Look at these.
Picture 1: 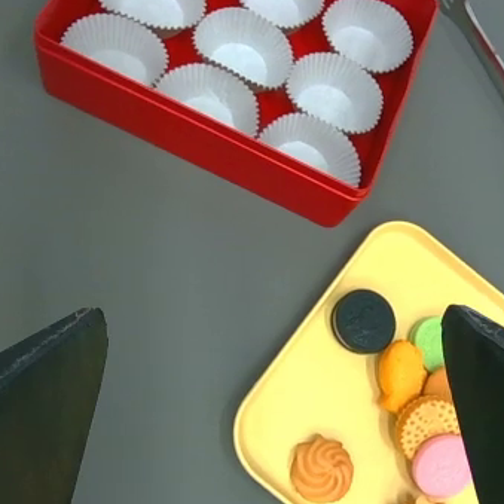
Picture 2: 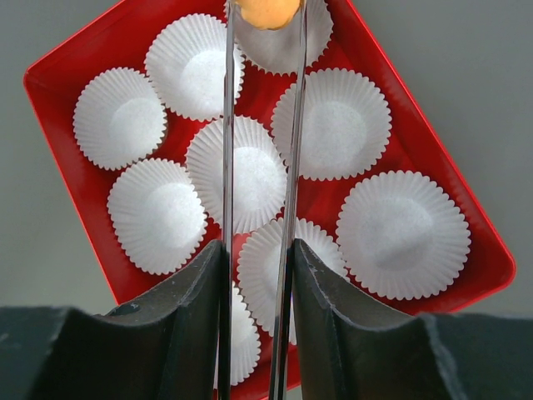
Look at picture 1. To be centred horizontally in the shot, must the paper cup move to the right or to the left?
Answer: Left.
